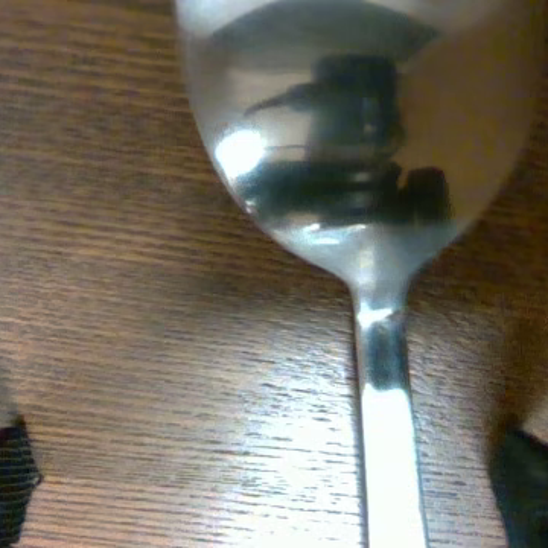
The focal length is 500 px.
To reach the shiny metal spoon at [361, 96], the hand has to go right.
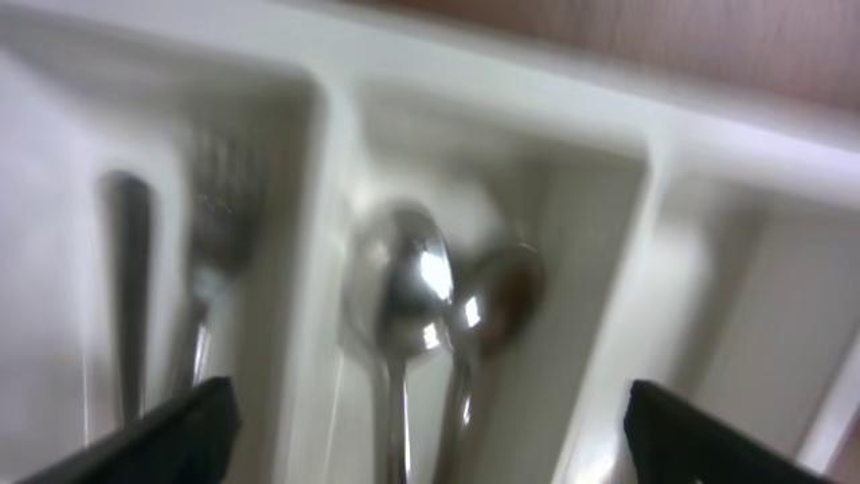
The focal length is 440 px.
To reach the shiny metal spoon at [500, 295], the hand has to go right.
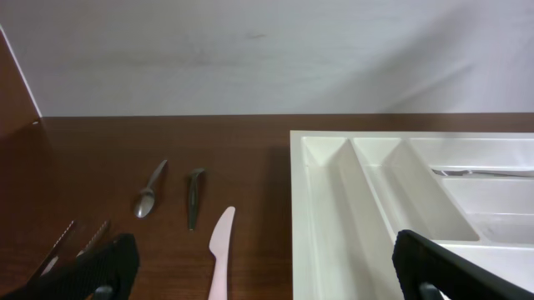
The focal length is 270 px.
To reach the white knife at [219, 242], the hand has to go left.
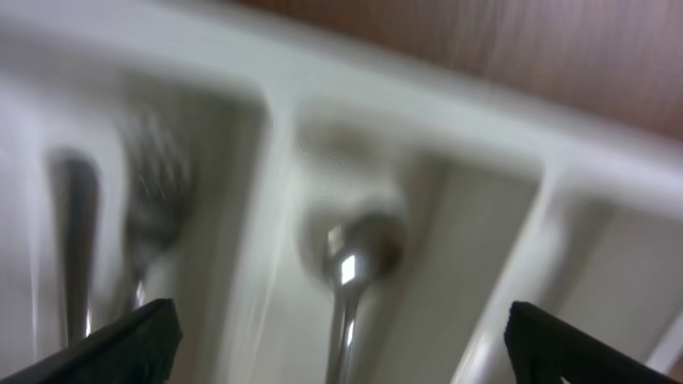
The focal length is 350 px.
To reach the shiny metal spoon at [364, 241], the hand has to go right.
